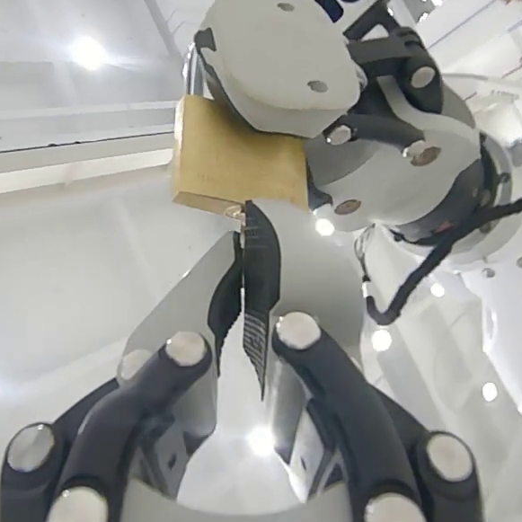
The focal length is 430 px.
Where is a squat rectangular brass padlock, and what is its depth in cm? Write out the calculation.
Pixel: (225, 163)
Endpoints: (173, 153), (304, 161)
Apparent size = sqrt((304 - 173)^2 + (161 - 153)^2) = 131 px
True size: about 4.2 cm
Distance = focal length * true size / apparent size = 430 * 4.2 / 131 = 13.8 cm
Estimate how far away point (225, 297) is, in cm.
10.9
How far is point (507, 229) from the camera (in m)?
0.236
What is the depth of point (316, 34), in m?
0.146
